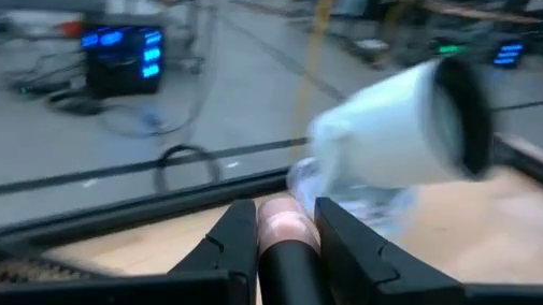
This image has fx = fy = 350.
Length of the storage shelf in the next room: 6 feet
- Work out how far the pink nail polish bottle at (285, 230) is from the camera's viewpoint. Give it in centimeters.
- The pink nail polish bottle at (285, 230) sits 9 centimeters from the camera.
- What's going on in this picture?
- Black gripper fingers hold a small pink and black object over a pale surface, beside a blurry white cylinder with a dark opening, with cables and glowing displays on equipment in the background.
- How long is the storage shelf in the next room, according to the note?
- 6 feet
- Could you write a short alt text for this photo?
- A black gripper holds a small pink item with a black end near a tilted white cylinder.
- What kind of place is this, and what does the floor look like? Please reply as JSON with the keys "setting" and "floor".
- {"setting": "indoor workspace with electronic equipment and cables", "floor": "grey"}
